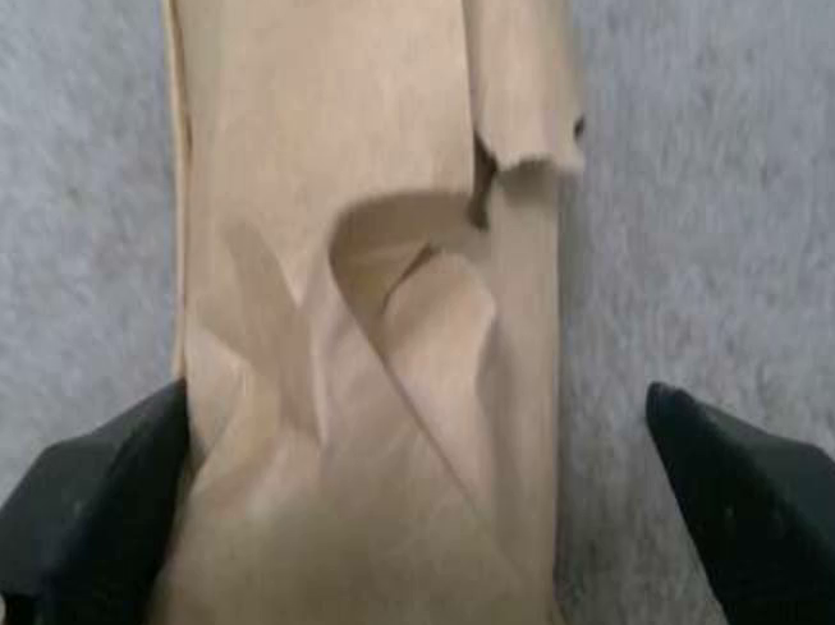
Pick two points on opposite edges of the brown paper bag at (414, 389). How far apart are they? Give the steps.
True span ≈ 7.1 cm
Endpoints: (187, 384), (558, 393)
Span in pixels = sqrt((558 - 187)^2 + (393 - 384)^2) = 371 px
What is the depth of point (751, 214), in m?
0.14
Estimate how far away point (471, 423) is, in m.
0.10
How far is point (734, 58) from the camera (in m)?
0.15
